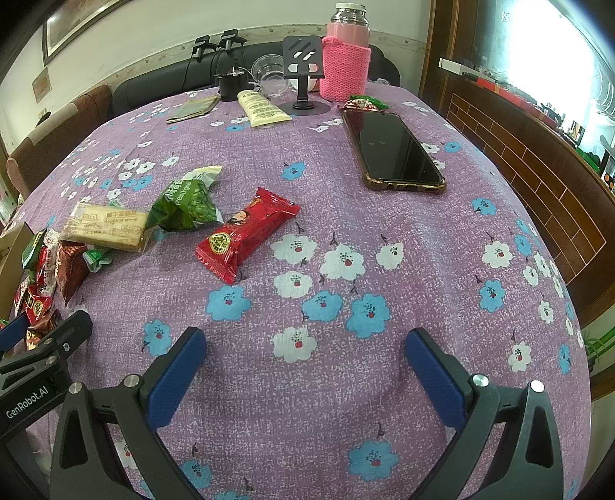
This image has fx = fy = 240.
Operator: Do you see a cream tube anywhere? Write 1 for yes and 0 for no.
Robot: 1
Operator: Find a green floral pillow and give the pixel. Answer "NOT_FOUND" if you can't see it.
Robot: NOT_FOUND
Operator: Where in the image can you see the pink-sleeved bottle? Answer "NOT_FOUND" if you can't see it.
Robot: (346, 65)
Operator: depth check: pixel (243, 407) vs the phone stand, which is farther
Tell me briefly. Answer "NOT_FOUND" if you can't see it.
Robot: Looks like the phone stand.
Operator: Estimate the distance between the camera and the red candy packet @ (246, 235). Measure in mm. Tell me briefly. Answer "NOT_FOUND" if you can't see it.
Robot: Roughly 129 mm.
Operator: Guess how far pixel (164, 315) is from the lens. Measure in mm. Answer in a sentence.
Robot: I'd estimate 116 mm.
